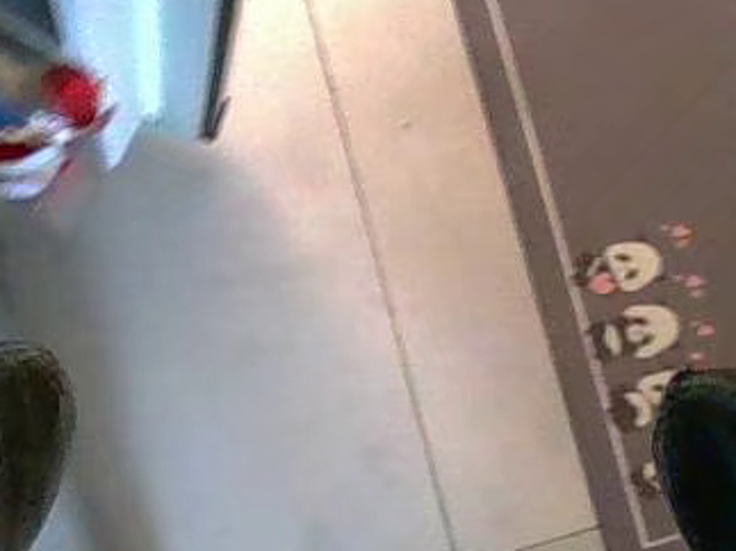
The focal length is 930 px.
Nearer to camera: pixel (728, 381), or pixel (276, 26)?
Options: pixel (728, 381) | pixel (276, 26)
pixel (728, 381)
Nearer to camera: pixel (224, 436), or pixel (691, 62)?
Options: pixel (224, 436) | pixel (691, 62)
pixel (224, 436)
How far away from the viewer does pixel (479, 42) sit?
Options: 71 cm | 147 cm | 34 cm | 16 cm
71 cm
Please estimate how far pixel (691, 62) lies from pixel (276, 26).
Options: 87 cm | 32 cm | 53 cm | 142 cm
32 cm
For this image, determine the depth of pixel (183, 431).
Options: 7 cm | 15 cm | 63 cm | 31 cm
63 cm
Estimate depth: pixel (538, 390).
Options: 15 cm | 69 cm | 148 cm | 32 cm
69 cm
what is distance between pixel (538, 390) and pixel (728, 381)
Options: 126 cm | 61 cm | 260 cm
61 cm
